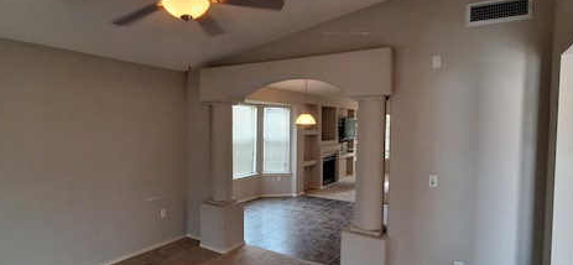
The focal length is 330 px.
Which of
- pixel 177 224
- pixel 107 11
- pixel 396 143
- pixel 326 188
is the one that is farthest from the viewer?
pixel 326 188

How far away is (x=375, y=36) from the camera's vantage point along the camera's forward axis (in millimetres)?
3203

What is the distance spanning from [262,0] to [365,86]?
1.50 meters

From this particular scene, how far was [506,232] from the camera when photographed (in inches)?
107

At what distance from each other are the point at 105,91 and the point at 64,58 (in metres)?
0.50

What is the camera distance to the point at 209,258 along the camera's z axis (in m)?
3.94

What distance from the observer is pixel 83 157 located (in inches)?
133

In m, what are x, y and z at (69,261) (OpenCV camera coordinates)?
(-2.27, 1.35, 3.31)

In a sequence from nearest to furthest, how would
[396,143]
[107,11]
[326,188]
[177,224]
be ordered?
[107,11] < [396,143] < [177,224] < [326,188]

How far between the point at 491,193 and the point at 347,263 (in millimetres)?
1421

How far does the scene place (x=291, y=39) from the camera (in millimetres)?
3693

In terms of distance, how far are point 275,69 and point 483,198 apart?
2.33 m

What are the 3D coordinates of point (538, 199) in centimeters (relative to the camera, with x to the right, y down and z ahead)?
(195, 52, 263)

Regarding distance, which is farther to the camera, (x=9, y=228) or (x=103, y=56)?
(x=103, y=56)

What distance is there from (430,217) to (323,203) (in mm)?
3941

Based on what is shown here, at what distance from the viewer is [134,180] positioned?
3.89 meters

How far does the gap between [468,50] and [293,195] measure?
5.32 meters

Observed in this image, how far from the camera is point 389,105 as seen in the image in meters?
3.26

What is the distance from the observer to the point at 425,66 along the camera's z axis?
9.80 ft

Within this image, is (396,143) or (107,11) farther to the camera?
(396,143)

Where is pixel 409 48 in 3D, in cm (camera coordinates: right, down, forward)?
(111, -76, 306)

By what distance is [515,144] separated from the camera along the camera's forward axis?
8.79ft
